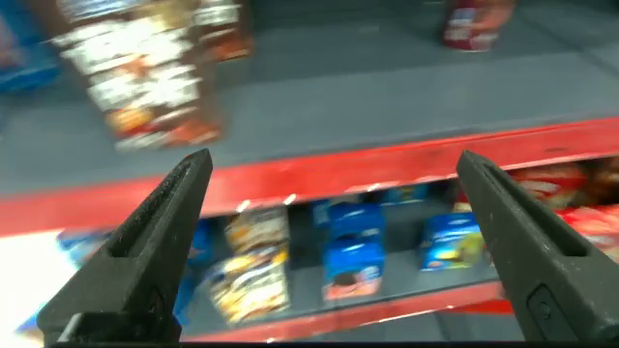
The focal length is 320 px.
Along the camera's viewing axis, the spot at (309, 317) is 56.4 centimeters out.
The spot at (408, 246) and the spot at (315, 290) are 20.2 centimeters apart.
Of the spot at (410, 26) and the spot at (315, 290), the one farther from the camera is the spot at (315, 290).
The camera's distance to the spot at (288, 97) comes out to 34.7 centimeters.
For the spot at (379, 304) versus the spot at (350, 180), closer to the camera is the spot at (350, 180).
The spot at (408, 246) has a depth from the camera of 62.8 centimeters.
